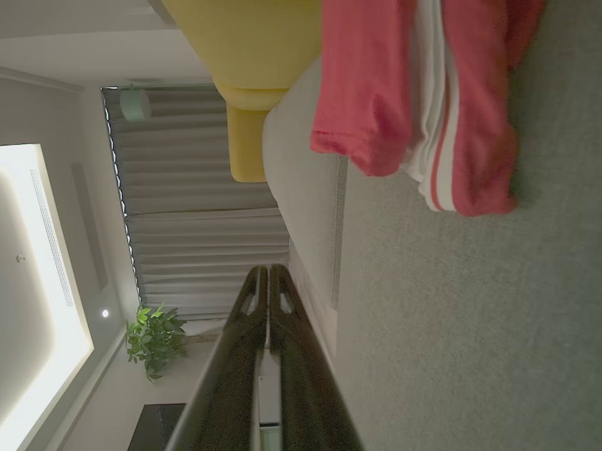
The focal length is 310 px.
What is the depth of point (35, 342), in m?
2.779
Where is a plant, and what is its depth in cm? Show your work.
Pixel: (155, 332)
Edges: (153, 312), (157, 378)
Apparent size = √((157 − 153)² + (378 − 312)²) = 66 px
Physical size ≈ 72.9 cm
Depth = focal length × physical size ÷ apparent size = 310 × 72.9 ÷ 66 = 342.4 cm
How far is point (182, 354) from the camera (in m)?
3.718
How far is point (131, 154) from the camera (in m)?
3.559
